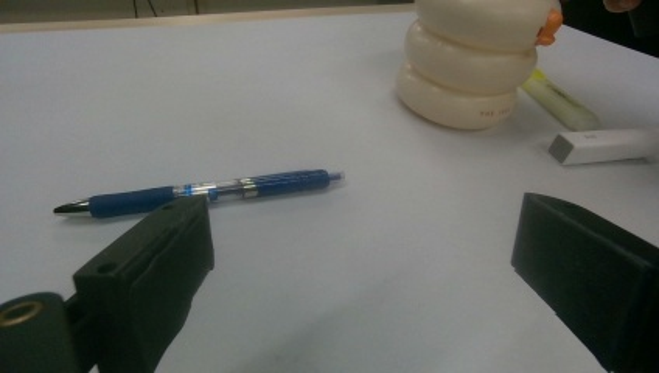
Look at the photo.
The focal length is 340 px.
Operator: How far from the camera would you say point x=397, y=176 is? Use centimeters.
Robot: 22.5 centimeters
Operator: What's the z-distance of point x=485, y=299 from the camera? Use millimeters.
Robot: 164 millimeters
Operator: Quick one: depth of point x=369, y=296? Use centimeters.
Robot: 15.9 centimeters
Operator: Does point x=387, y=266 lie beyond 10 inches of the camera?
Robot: no
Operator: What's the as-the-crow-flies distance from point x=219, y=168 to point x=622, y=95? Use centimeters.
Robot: 43.3 centimeters
